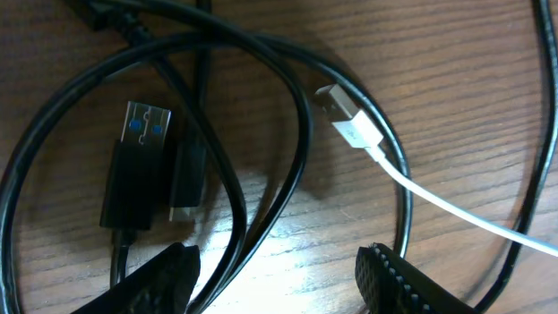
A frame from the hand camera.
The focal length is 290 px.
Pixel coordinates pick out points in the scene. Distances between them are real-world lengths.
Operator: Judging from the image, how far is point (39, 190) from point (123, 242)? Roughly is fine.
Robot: 3 centimetres
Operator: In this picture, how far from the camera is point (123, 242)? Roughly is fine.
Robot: 10 centimetres
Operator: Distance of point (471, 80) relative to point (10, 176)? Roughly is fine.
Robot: 17 centimetres
